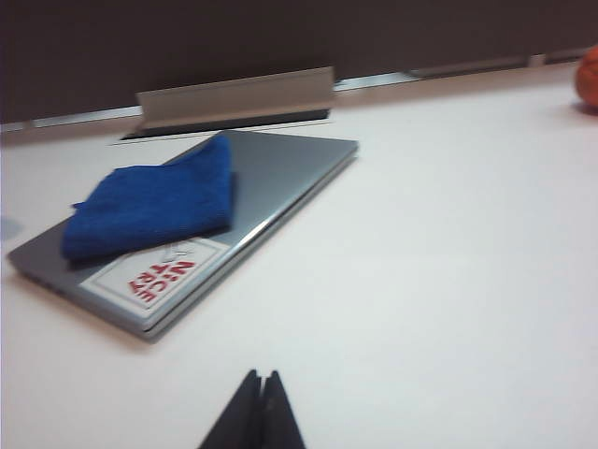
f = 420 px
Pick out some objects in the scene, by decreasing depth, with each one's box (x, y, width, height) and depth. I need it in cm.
1. blue cloth: [62, 136, 170, 125], 41.8 cm
2. gray laptop: [8, 131, 350, 208], 33.1 cm

